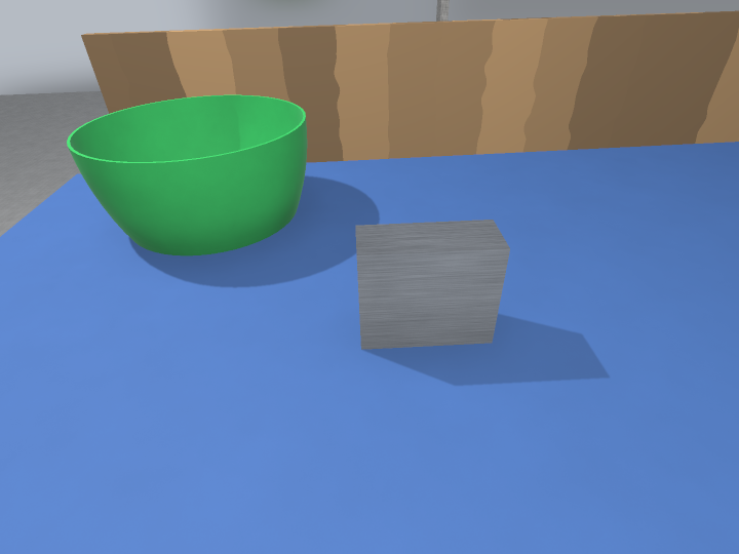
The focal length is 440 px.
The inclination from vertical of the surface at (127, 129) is 4°.
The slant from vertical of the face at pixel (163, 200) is 8°.
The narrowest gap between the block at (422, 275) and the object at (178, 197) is 13.1 cm.
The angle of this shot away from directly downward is 54°.
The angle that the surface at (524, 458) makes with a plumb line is 90°.
